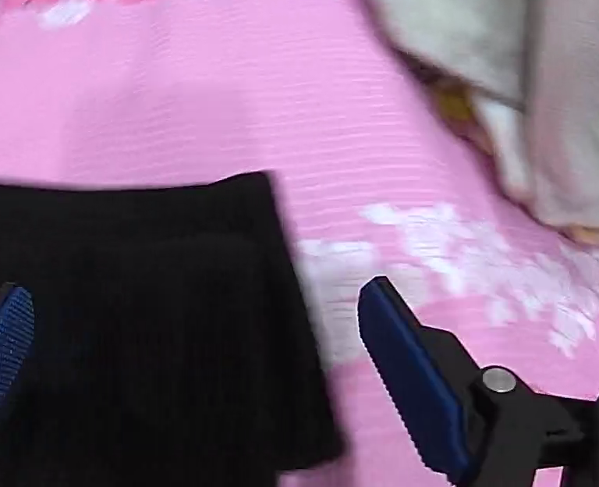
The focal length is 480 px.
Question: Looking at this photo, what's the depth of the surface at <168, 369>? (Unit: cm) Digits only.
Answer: 15.4

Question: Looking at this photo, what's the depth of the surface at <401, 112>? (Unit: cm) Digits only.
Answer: 24.1

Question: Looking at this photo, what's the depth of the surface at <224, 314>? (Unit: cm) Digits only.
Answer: 16.9

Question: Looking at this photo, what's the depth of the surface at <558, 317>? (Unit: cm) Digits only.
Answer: 23.0

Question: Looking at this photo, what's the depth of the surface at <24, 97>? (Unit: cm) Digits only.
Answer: 22.6

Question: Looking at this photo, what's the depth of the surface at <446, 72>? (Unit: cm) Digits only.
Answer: 24.7

